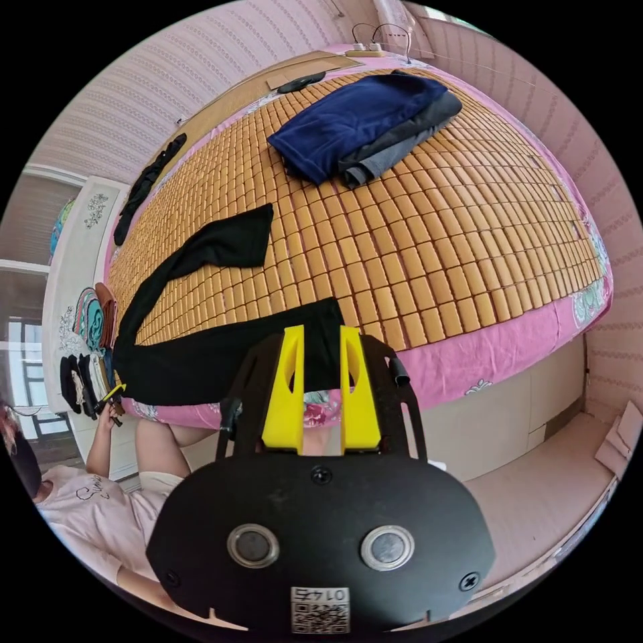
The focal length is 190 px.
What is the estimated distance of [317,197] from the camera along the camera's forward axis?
24.3 centimetres

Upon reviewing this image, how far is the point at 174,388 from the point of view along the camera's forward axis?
0.345 metres

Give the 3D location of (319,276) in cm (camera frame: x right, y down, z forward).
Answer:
(-0.4, -6.7, 24.0)

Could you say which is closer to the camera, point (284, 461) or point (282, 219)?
point (284, 461)

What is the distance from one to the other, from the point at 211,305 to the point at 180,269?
0.506 feet

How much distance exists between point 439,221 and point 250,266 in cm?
28.0

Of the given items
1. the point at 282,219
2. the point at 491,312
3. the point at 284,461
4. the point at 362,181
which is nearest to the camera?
the point at 284,461

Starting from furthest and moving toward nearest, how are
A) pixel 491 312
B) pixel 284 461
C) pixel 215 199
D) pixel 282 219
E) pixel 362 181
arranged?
1. pixel 215 199
2. pixel 282 219
3. pixel 362 181
4. pixel 491 312
5. pixel 284 461

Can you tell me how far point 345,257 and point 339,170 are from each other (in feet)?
0.435

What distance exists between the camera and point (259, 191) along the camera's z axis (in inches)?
11.26

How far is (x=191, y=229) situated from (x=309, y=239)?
34.3 centimetres

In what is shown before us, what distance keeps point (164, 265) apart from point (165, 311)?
0.116 m

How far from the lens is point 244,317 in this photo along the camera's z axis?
0.278 metres

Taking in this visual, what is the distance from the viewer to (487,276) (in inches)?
6.65

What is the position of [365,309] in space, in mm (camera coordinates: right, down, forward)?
(51, -22, 221)

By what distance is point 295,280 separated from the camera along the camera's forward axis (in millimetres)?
251

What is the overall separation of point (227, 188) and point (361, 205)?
316 mm

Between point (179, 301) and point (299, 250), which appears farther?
point (179, 301)

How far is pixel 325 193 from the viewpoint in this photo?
0.240 meters

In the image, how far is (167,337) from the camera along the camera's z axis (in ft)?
1.192

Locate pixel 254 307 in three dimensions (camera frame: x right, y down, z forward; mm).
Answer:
(-103, -31, 272)

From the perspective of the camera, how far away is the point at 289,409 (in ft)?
0.224

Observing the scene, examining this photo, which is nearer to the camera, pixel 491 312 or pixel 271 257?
pixel 491 312
